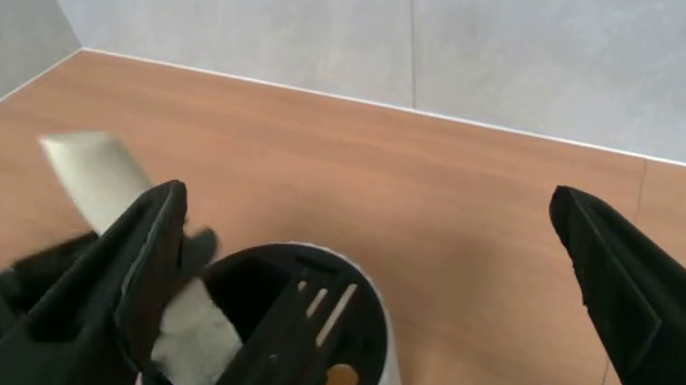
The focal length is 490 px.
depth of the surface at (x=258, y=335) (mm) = 287
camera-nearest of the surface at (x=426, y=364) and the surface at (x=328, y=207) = surface at (x=426, y=364)
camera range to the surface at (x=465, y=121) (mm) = 717
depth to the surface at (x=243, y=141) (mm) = 794
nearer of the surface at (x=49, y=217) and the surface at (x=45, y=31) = surface at (x=49, y=217)
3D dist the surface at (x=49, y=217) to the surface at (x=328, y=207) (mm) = 435
